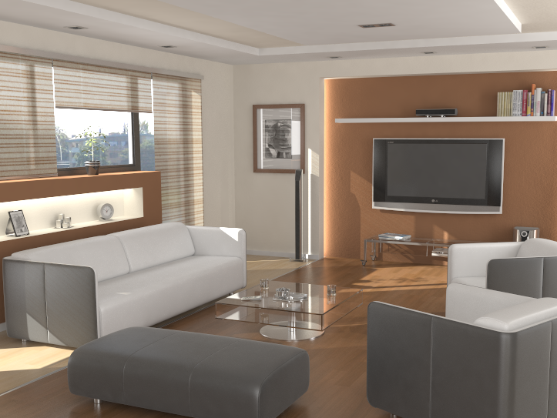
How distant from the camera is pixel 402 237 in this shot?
815 centimetres

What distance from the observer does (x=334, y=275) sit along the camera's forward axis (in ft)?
25.4

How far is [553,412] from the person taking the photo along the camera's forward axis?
3434mm

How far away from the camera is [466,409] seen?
3.32m

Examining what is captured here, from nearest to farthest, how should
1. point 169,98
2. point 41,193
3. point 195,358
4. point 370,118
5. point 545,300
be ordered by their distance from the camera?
point 545,300, point 195,358, point 41,193, point 169,98, point 370,118

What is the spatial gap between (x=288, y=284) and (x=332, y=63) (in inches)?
141

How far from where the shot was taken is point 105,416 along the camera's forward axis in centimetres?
389

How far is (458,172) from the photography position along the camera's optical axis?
8.07 metres

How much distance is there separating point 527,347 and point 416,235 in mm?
5284

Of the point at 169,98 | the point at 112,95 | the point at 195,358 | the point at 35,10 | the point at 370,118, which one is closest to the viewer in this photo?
the point at 195,358

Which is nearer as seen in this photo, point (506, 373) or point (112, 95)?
point (506, 373)

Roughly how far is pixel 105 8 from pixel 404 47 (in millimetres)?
3200

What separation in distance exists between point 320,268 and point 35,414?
470 centimetres

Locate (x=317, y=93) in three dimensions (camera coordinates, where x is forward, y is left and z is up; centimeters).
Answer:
(859, -50, 145)

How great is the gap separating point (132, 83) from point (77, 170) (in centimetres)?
110

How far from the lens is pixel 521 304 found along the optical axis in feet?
11.5

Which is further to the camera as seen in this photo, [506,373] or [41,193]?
[41,193]

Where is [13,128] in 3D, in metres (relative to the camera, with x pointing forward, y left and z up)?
(5.83, 2.21, 0.67)

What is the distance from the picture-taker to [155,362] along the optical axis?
3.81m

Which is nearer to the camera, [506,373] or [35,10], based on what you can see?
[506,373]

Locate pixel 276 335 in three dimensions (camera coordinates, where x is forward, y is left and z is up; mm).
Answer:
(5404, 17, -1003)

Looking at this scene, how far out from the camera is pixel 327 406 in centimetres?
398

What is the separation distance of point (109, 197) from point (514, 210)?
4.58m
